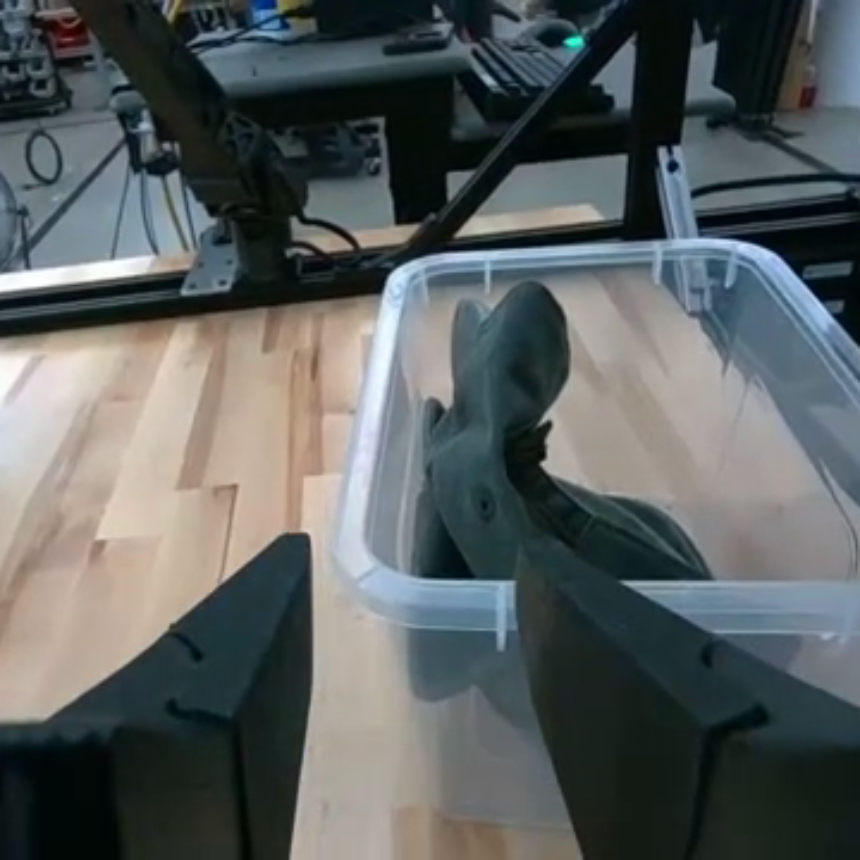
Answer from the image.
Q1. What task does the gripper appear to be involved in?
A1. It appears to be picking up or placing a dark fabric item at a clear container.

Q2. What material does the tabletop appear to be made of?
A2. The tabletop appears to be made of light-coloured wood.

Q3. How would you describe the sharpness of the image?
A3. The image is somewhat soft and lacks fine detail.

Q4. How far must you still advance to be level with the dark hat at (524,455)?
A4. approx. 15.7 centimeters

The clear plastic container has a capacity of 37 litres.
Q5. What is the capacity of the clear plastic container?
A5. 37 litres

